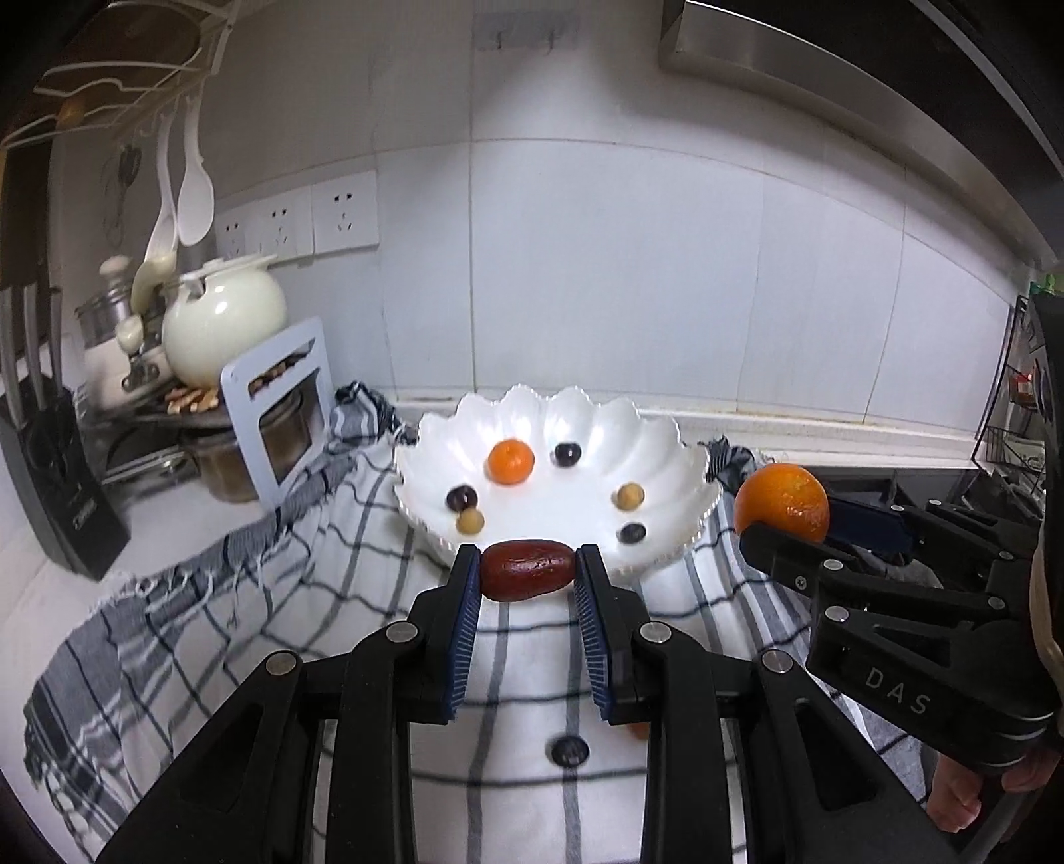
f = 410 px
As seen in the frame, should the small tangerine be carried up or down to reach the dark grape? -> down
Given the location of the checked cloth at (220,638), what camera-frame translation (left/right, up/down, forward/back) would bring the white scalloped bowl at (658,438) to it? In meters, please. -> left: 0.382 m, down: 0.163 m and back: 0.183 m
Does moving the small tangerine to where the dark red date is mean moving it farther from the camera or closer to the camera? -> closer
